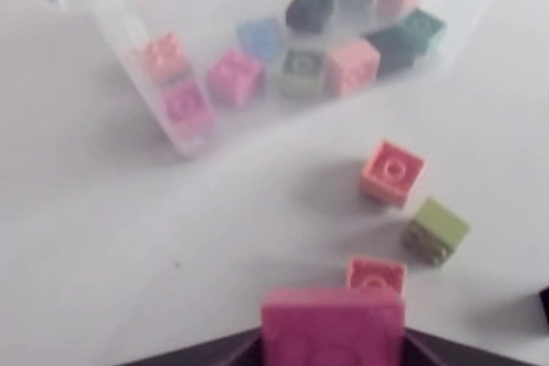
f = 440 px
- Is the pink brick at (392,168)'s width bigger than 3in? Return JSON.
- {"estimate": false}
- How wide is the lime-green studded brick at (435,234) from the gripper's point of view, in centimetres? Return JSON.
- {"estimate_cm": 3.0}
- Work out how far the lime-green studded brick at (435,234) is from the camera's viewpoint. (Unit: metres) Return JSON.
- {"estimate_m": 0.244}
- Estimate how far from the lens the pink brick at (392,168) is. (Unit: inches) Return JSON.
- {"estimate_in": 10.9}
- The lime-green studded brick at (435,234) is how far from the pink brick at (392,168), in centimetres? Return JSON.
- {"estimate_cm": 5.6}
